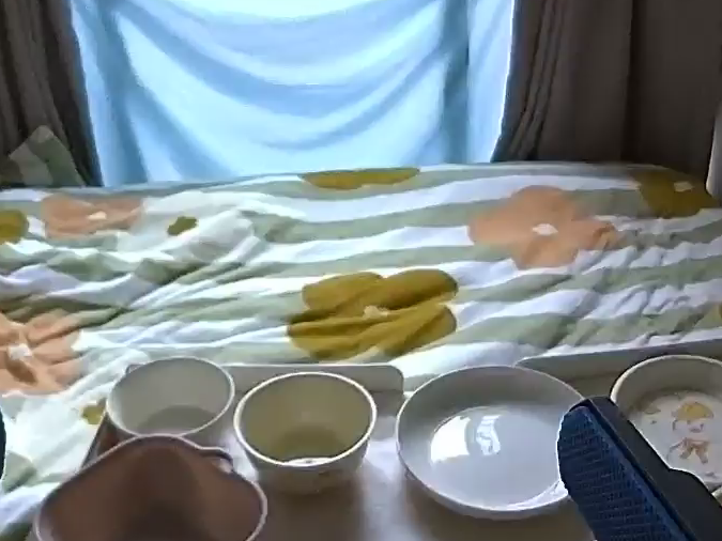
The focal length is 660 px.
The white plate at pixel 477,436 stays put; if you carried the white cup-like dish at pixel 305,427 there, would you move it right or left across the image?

Right.

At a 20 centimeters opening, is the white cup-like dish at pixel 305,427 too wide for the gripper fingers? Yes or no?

No.

